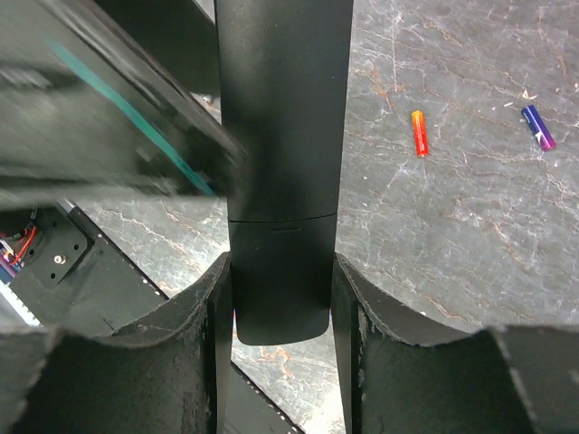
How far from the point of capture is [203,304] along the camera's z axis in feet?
0.30

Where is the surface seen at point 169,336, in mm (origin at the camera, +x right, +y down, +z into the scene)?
(-23, 23, 67)

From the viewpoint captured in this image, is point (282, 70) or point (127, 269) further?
point (127, 269)

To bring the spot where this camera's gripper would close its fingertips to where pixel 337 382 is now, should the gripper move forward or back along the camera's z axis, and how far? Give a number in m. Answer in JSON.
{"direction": "forward", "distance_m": 0.171}

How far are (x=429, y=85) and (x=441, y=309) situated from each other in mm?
213

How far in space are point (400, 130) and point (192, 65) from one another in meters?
0.24

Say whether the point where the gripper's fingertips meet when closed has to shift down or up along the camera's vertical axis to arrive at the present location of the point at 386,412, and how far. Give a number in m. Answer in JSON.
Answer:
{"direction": "down", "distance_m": 0.019}

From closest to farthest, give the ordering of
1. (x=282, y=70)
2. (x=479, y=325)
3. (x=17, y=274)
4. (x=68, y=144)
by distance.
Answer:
(x=68, y=144)
(x=282, y=70)
(x=479, y=325)
(x=17, y=274)

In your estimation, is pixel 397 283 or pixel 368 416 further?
pixel 397 283

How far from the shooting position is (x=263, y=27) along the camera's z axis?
9.3 cm

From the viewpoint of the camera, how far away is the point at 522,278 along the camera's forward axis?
11.95 inches

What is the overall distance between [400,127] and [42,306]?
0.42 m

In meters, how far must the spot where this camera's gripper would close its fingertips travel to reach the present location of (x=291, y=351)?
0.21

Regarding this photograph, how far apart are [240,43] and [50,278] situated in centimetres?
39.4

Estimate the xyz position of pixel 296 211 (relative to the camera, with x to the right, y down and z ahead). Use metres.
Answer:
(0.003, -0.002, 0.116)

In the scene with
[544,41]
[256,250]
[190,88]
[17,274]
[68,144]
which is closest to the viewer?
[68,144]

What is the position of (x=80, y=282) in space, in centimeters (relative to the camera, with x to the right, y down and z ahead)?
(-22.4, 7.0, 37.9)

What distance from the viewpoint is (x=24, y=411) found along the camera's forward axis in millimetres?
30

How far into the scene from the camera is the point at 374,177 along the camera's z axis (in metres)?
0.34

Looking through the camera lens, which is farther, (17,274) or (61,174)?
(17,274)

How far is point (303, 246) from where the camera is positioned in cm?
12.2

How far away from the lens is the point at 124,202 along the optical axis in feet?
1.27

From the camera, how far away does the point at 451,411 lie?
0.04 m

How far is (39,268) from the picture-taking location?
1.263ft

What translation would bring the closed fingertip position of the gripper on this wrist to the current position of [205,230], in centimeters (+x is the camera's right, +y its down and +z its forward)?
(-8.2, -0.5, 21.5)

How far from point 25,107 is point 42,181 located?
1.5cm

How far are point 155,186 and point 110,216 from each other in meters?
0.35
